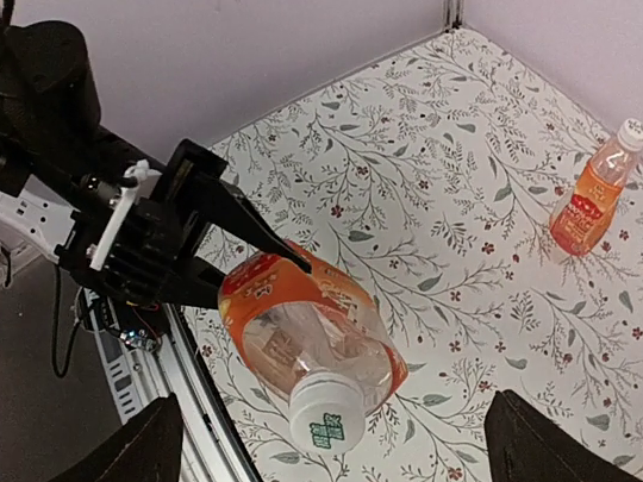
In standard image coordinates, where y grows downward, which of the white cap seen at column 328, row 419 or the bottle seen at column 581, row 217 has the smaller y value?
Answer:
the bottle
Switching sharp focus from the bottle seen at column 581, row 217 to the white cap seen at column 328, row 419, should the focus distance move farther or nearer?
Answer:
nearer
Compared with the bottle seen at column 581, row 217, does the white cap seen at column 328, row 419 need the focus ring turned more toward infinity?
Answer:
no
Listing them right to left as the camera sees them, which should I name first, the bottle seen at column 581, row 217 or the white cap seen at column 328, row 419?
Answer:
the bottle
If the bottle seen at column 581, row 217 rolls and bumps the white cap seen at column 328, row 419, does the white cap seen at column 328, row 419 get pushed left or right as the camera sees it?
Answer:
left
